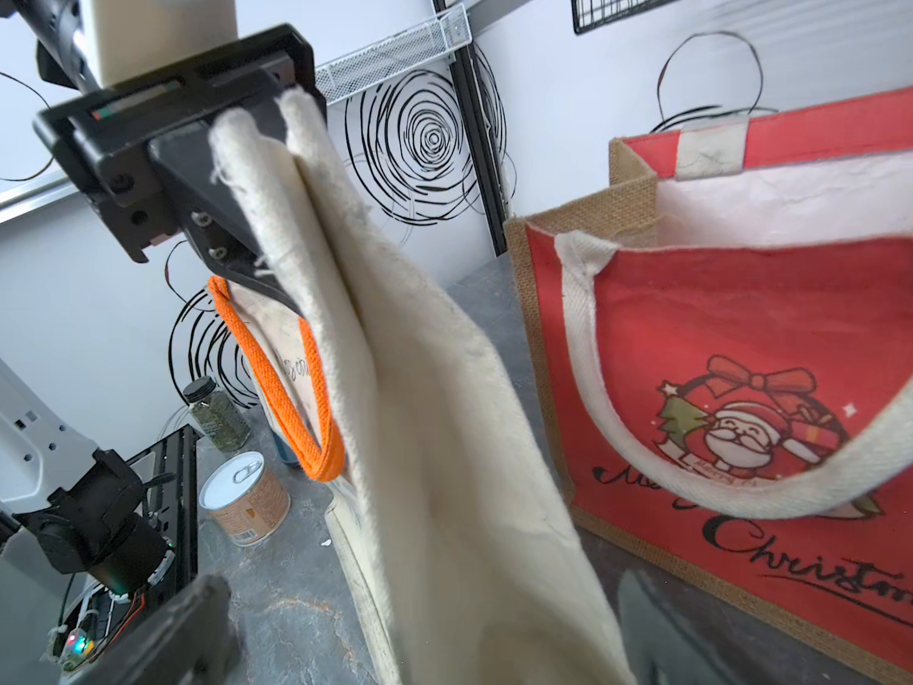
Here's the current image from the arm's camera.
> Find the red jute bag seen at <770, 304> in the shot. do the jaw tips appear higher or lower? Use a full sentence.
The jaw tips are lower in the shot.
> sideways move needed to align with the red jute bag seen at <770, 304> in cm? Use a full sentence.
For the fingers to line up with the red jute bag seen at <770, 304>, the hand should shift 14.8 cm right.
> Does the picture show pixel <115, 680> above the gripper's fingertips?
No.
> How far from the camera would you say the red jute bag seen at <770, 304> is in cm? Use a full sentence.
The depth of the red jute bag seen at <770, 304> is 17.6 cm.
